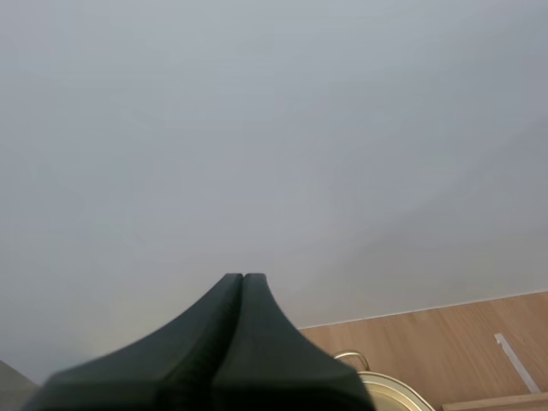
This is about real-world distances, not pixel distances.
(1) Distance of the point at (65, 68) relative to the point at (509, 352)?
Solution: I get 63.6cm.
(2) camera to the point at (149, 101) distance pls
Solution: About 29.7cm from the camera.
(3) Based on this photo, what's the distance between the point at (149, 101) and the point at (31, 311)?
Solution: Just about 38.7cm.
(4) Depth of the point at (415, 63) from the viewer?
Solution: Maybe 29.9cm.
(5) I want to know how far the point at (265, 195) is from the camera.
Solution: Its depth is about 37.9cm.
